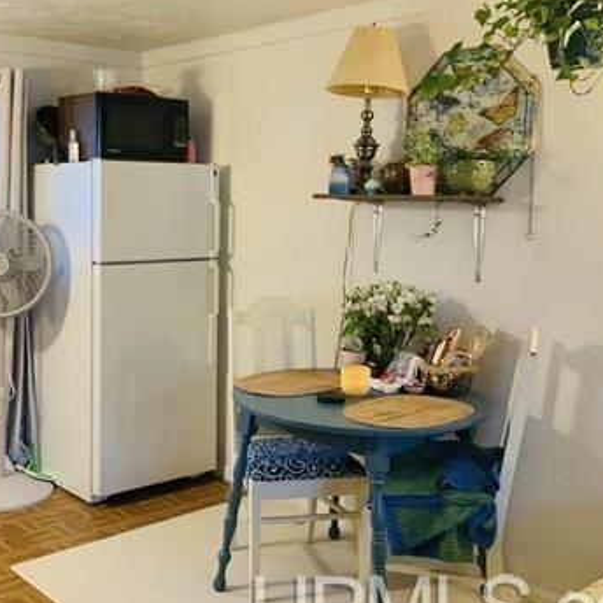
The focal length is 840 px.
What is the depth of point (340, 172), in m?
3.23
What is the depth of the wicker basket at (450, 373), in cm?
294.3
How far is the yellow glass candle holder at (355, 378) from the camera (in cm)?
295.7
